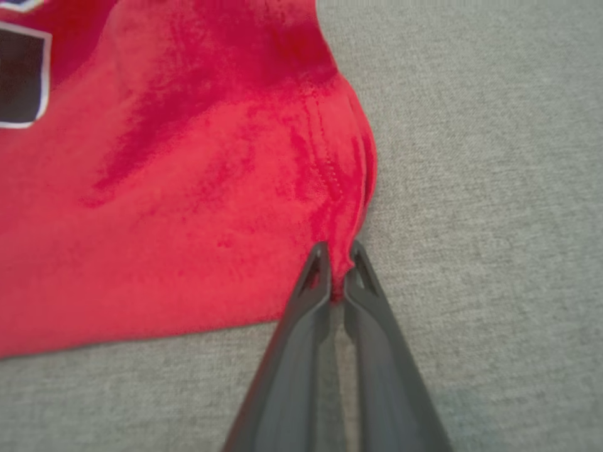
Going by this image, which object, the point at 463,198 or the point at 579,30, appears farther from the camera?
the point at 579,30

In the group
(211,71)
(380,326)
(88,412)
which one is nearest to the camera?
(380,326)

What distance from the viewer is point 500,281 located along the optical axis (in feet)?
0.289

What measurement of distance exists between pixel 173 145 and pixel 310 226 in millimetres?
64

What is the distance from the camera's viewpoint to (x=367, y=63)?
14.3cm

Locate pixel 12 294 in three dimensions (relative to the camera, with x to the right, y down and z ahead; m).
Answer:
(-0.095, 0.022, 0.106)

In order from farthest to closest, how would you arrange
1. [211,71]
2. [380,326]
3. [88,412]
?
[211,71]
[88,412]
[380,326]

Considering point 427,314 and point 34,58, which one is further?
point 34,58

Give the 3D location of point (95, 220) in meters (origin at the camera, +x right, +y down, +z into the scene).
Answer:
(-0.070, -0.002, 0.111)

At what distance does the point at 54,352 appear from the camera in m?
0.101

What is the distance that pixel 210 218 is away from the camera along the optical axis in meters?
0.108

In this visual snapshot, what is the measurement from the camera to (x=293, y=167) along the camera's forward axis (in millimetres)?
113

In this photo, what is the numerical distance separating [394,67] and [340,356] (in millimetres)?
126

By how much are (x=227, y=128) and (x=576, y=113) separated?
137 millimetres

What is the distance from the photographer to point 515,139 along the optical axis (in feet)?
0.361

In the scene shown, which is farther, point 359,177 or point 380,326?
point 359,177

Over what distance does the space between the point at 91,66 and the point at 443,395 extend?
186 mm

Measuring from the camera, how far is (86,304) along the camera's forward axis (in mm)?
102

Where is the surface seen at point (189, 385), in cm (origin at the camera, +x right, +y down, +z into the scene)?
(-3.2, 4.5, 9.0)

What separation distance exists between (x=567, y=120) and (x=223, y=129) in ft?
0.440

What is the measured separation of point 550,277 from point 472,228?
2.6 cm

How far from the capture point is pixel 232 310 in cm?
9.6

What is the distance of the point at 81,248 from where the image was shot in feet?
0.354
